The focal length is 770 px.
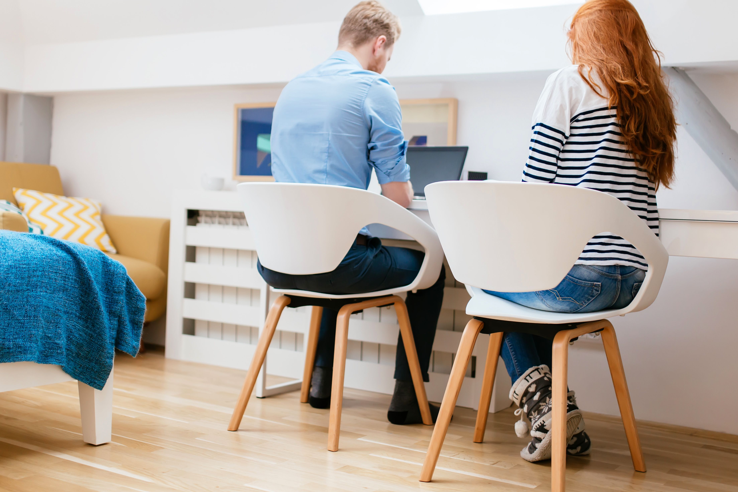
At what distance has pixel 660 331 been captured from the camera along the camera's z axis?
2673mm

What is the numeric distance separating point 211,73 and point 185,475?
228 centimetres

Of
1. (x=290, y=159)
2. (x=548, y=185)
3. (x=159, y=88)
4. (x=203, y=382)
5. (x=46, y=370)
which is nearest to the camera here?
(x=548, y=185)

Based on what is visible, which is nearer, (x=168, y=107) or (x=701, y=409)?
(x=701, y=409)

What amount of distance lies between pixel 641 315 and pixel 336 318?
106 centimetres

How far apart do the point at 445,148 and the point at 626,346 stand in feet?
3.17

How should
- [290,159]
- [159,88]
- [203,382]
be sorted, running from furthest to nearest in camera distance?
[159,88] → [203,382] → [290,159]

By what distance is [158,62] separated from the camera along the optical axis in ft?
12.4

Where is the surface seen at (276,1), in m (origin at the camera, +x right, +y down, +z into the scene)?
(-0.40, -1.07, 3.37)

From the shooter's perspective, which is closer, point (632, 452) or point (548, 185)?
point (548, 185)

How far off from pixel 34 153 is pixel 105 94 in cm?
56

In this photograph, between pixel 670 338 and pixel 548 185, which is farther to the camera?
pixel 670 338

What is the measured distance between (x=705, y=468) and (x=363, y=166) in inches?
50.0

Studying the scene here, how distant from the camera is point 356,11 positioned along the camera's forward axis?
7.97 feet

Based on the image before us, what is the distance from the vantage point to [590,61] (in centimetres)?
185

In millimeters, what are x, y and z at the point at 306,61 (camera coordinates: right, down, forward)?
(-272, -807, 3373)

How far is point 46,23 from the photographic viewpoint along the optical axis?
4.03 meters

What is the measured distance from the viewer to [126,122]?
4154mm

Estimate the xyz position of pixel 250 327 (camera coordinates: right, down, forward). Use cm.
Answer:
(-50, 34, 324)

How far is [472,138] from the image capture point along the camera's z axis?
3158 millimetres

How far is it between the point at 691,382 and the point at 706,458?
445 mm

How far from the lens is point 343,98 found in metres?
2.24

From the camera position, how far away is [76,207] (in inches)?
151
